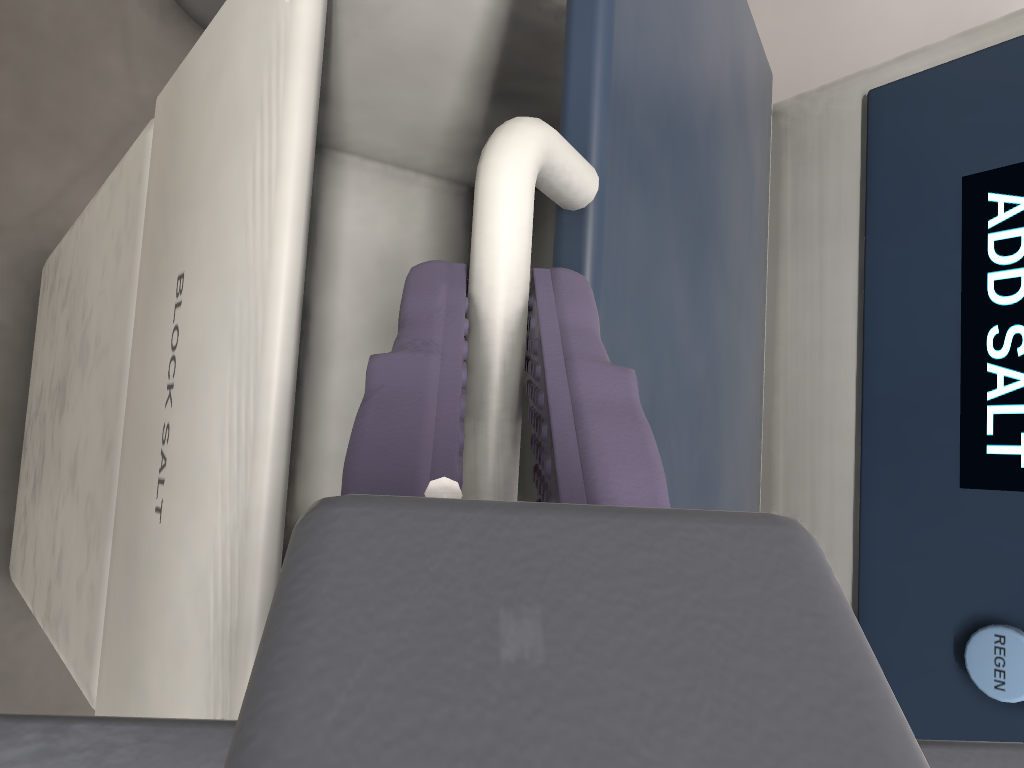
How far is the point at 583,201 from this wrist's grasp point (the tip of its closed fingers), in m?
0.034

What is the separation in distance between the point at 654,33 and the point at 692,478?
0.418 ft

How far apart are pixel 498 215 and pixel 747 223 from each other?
0.218 metres

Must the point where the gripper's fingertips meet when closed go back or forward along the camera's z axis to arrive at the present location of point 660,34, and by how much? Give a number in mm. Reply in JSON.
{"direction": "forward", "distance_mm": 58}

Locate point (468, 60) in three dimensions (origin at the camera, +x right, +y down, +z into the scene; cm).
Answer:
(-1.9, -14.5, 38.6)

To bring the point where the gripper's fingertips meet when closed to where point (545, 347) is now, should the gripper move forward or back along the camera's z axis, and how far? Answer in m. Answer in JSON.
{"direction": "back", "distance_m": 0.032}

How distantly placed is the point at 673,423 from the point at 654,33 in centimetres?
10.3

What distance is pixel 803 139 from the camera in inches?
15.90

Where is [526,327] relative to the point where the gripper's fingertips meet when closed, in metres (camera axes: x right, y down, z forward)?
(0.006, 0.006, -0.016)

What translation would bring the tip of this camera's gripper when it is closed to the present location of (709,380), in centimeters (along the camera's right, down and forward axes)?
(6.8, 1.4, 11.5)

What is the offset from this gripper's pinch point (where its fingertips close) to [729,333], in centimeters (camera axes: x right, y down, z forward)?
(8.2, -0.3, 14.4)

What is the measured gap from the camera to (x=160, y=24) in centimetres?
97.2

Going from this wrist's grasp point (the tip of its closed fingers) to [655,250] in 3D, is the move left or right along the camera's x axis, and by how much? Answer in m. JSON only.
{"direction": "right", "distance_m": 0.040}

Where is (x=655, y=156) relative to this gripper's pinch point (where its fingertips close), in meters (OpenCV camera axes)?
(0.040, -0.043, 0.055)

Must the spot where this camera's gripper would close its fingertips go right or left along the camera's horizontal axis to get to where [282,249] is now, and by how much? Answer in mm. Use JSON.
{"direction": "left", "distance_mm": 70}

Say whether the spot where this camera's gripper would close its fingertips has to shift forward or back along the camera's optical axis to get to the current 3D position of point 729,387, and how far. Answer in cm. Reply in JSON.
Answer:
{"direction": "forward", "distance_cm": 14.6}

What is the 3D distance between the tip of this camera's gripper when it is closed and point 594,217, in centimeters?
3.4

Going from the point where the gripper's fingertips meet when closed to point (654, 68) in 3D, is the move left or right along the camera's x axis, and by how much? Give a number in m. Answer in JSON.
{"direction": "right", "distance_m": 0.039}

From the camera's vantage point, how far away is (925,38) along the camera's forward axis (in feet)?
2.107

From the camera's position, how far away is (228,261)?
0.315 m
